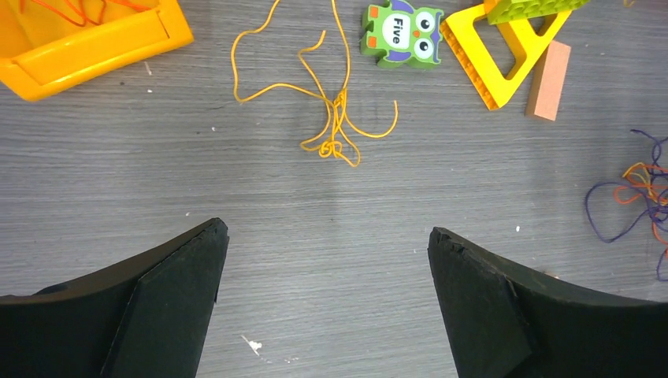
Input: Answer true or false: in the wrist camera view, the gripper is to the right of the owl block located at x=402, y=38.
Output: false
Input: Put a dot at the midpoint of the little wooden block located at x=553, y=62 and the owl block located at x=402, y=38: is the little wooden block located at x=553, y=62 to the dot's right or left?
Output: right
